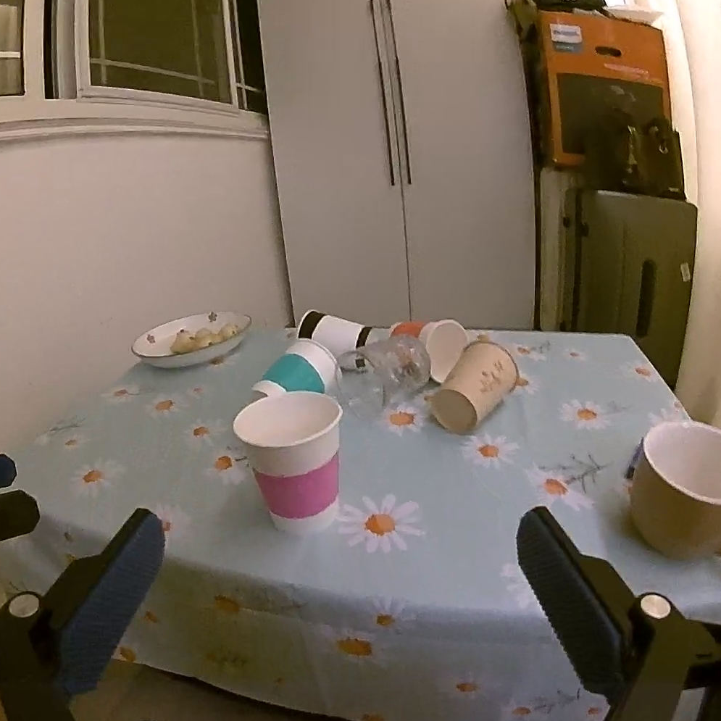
The gripper's maximum opening is 1 inch. Is the pink-banded paper cup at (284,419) too wide to go between the fingers? Write 1 for yes and 0 for no.
1
Which way across the photo must the tan mug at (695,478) be dragged so that it reaches the pink-banded paper cup? Answer right or left.
Left
